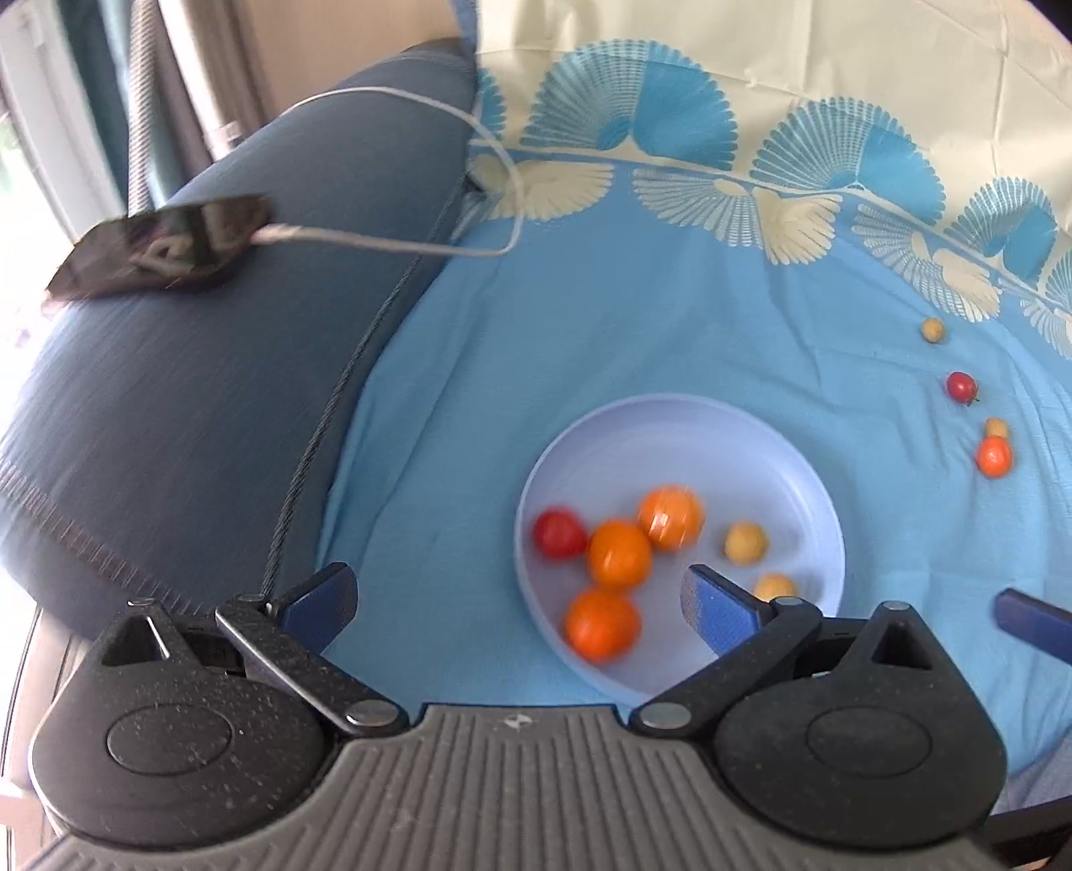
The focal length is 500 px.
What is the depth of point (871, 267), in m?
0.435
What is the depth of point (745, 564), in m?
0.262
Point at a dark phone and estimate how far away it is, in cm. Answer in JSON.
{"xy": [184, 246], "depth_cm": 20.8}
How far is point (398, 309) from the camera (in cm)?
37.7
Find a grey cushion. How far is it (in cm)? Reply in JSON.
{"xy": [161, 431], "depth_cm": 18.3}
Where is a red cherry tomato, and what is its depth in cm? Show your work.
Position in the image: (560, 537)
Edges: (553, 508), (566, 559)
Span in pixels = sqrt((566 - 553)^2 + (559 - 508)^2) = 53 px
Physical span: about 2.9 cm
Distance = focal length * physical span / span in pixels = 500 * 2.9 / 53 = 27.4 cm
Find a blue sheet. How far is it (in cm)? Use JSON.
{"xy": [612, 301], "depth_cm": 40.7}
